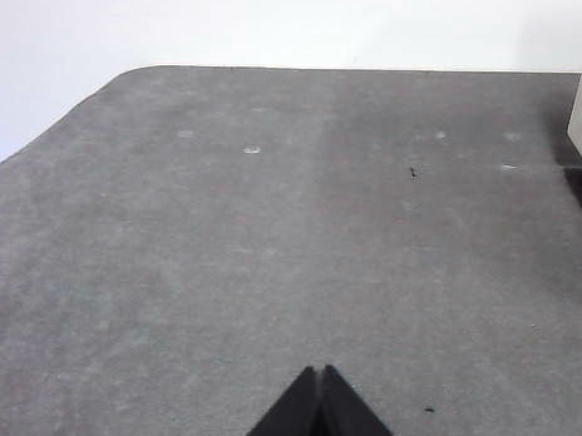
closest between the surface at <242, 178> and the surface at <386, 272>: surface at <386, 272>
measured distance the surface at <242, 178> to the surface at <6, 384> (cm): 23.5
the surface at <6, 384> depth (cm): 28.2
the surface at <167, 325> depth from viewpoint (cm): 31.4
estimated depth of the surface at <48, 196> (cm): 44.7
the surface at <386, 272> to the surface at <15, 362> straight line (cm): 20.9
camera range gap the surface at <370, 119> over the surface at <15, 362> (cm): 27.2
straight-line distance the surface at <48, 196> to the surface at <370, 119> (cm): 30.0
